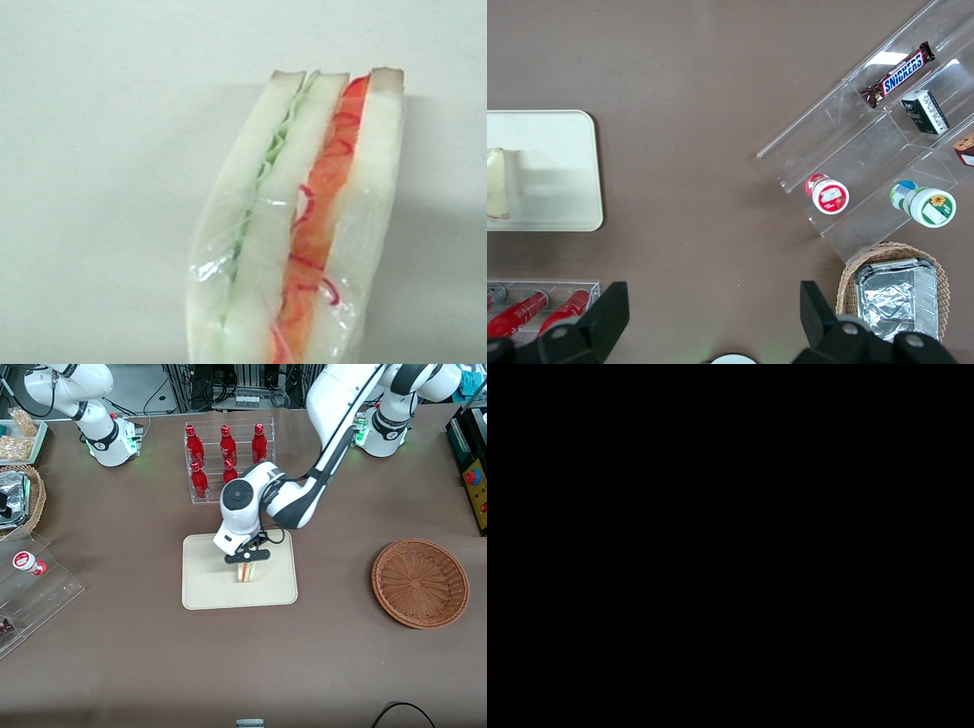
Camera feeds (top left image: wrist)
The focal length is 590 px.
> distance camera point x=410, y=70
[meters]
0.226 meters
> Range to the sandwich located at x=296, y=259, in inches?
5.4 inches
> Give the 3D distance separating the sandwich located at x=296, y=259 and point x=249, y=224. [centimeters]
1.4 centimeters
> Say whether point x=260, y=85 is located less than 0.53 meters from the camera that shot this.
Yes
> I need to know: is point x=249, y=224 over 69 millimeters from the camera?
Yes
